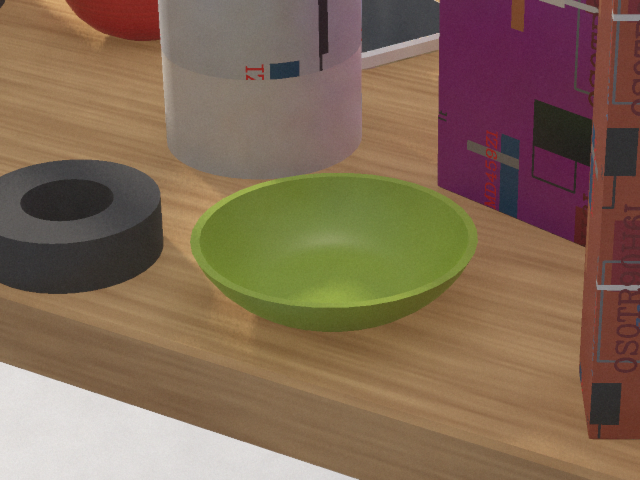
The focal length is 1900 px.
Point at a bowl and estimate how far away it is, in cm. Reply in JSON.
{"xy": [334, 249], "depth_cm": 64.9}
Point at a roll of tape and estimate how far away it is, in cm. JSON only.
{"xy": [80, 244], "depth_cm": 62.6}
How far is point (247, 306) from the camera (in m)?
0.594
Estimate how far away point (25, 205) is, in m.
0.659
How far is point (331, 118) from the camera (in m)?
0.708
